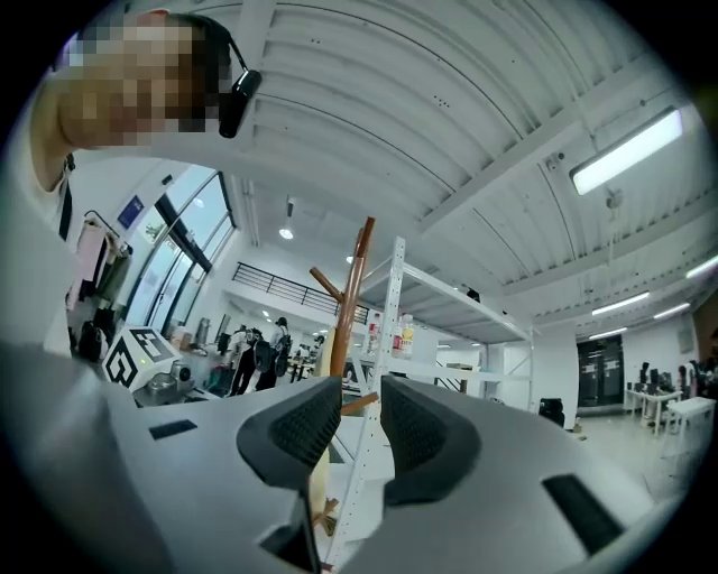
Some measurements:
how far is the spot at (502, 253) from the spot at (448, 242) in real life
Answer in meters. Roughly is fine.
~0.77 meters
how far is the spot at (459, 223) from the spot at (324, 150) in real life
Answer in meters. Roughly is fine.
~1.50 meters
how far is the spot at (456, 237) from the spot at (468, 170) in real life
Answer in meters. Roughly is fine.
~0.82 meters
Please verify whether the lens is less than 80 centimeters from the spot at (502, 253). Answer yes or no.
No
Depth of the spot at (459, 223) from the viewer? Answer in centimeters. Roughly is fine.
~159 centimeters
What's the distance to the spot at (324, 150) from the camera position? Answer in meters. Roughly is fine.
~1.19 meters
